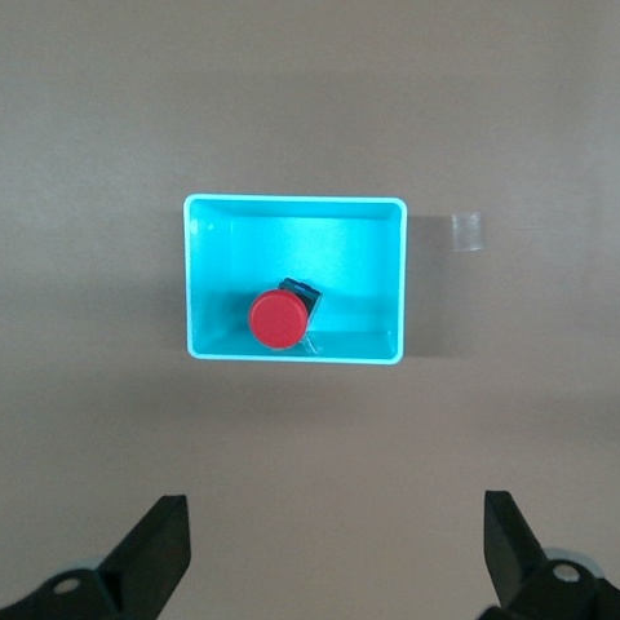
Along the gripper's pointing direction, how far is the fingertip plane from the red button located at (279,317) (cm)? 16.2 cm
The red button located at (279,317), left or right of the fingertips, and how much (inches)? left by 1.9 in
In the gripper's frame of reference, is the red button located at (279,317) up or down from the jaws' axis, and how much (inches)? up by 1.9 in
